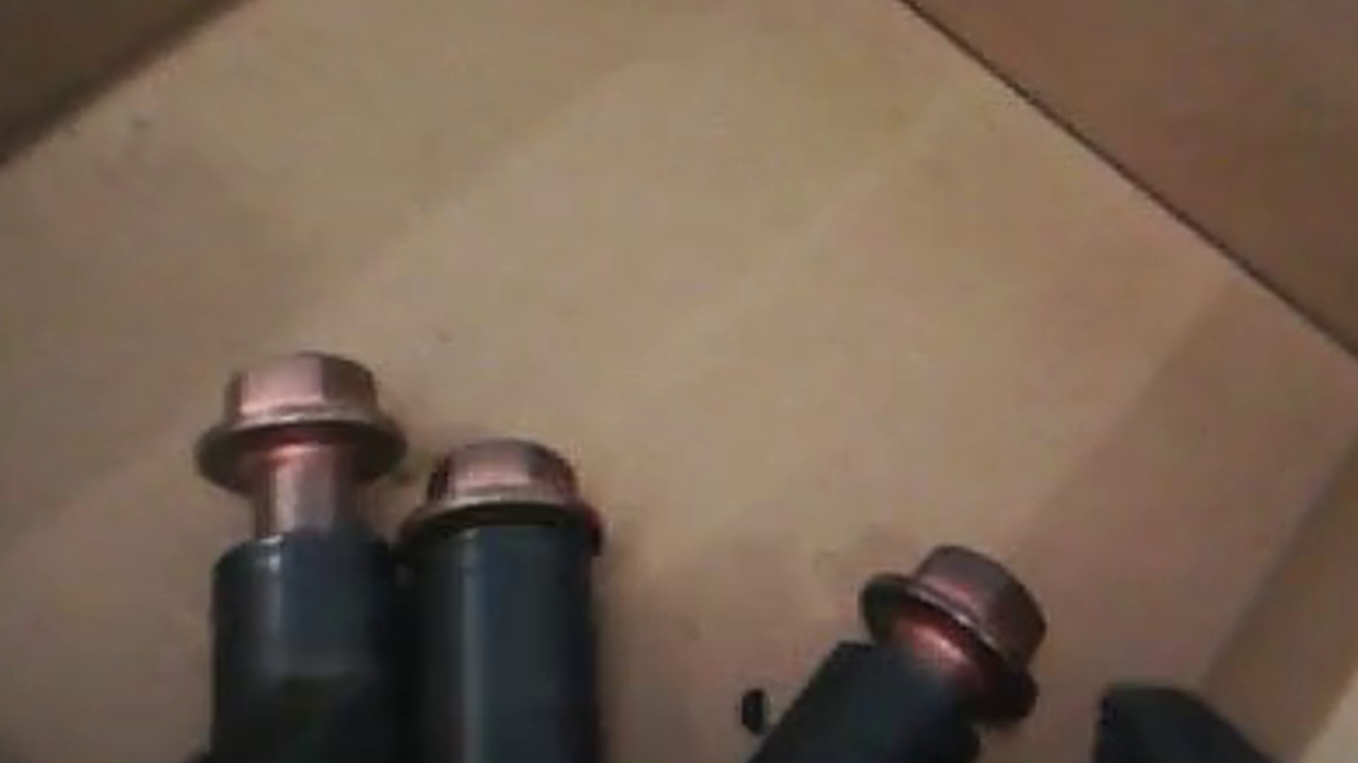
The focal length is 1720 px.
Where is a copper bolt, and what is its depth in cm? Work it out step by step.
Location: (309, 432)
Edges: (219, 483), (379, 403)
Size in pixels = √((379 - 219)² + (483 - 403)²) = 179 px
True size ≈ 1.8 cm
Depth = focal length × true size / size in pixels = 1720 × 1.8 / 179 = 17.3 cm
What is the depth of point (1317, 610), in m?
0.168
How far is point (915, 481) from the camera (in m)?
0.198
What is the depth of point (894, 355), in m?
0.205
